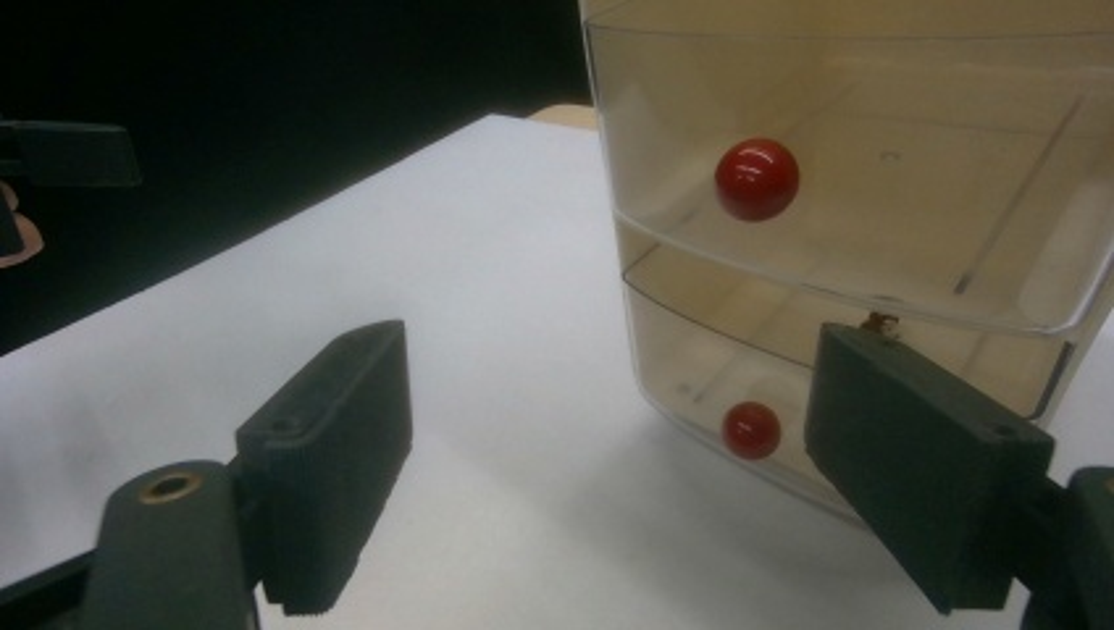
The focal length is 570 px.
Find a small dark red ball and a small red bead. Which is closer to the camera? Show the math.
Small dark red ball: at (755, 171), depth ~ 11.8 cm
Small red bead: at (752, 426), depth ~ 16.7 cm
Compare the depths: 11.8 < 16.7
Answer: small dark red ball
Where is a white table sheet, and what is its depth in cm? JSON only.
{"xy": [571, 521], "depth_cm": 22.2}
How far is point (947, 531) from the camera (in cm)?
6.7
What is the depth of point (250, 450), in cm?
6.0
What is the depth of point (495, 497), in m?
0.24
